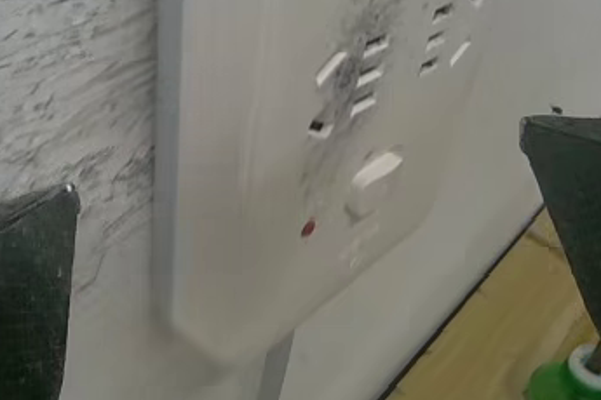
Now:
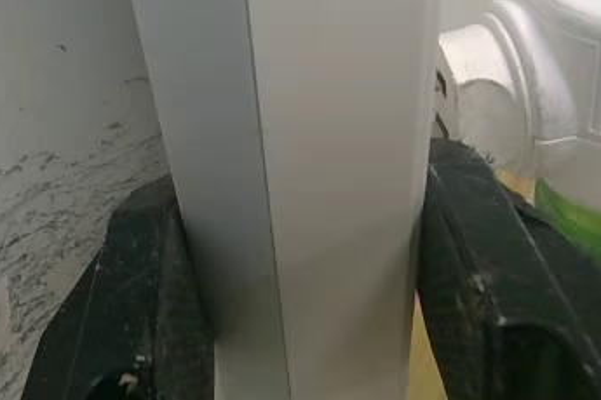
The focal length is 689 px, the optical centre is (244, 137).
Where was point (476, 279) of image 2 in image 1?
on the gripper
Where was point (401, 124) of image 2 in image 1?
moved
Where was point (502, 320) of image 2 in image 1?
on the gripper
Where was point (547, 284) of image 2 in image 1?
on the gripper
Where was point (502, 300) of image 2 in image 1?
on the gripper
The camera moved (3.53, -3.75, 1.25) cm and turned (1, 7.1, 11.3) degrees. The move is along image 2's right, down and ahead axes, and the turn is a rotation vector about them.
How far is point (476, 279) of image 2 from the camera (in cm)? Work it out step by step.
Match in image 1: it moves with the camera, so can't triangulate
Estimated depth ≈ 6.4 cm
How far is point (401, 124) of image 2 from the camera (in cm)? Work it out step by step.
Match in image 1: it moved, so can't triangulate
Estimated depth ≈ 6.9 cm
